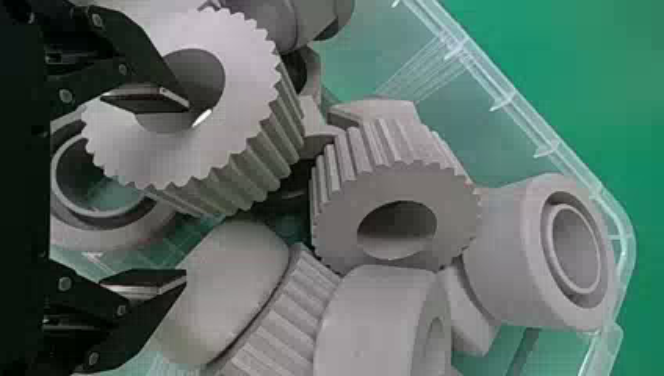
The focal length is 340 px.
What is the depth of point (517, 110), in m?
0.22
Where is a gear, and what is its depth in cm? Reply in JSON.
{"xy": [209, 168], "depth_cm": 14.8}
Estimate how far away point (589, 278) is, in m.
0.22
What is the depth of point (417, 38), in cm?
22.8
